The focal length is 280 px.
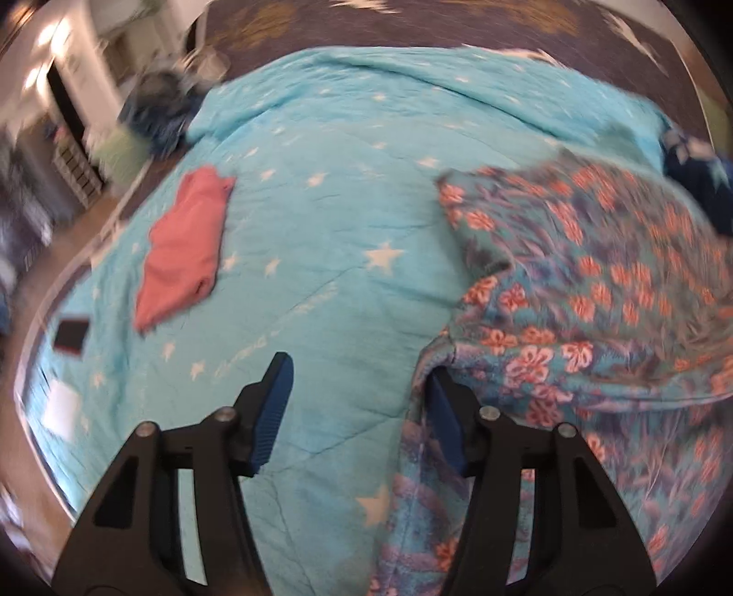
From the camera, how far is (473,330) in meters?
0.112

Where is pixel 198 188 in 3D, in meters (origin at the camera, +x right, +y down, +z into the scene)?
(-0.242, -0.157, 0.369)

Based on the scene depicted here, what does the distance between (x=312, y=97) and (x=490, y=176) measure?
0.536 metres

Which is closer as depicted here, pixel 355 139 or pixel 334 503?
pixel 334 503

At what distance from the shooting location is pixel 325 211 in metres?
0.244

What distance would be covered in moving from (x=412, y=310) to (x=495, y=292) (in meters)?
0.047

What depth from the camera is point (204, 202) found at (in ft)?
1.169

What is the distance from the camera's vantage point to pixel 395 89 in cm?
47.7

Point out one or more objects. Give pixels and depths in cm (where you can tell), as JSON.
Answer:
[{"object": "teal star-print quilt", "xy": [320, 206], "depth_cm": 25.4}, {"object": "dark phone", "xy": [71, 334]}, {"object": "folded pink garment", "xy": [183, 247], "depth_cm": 31.0}, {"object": "floral teal garment", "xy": [572, 284], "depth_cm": 12.5}]

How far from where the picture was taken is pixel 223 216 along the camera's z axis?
1.178 feet

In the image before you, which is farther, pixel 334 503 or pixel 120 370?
pixel 120 370

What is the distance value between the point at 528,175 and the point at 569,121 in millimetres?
413

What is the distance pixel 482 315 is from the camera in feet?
0.381

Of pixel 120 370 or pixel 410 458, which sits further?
pixel 120 370

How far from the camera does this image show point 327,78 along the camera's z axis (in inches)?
21.55

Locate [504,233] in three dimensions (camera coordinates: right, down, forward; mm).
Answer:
(85, -32, 142)

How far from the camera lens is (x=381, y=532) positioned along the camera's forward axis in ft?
0.279
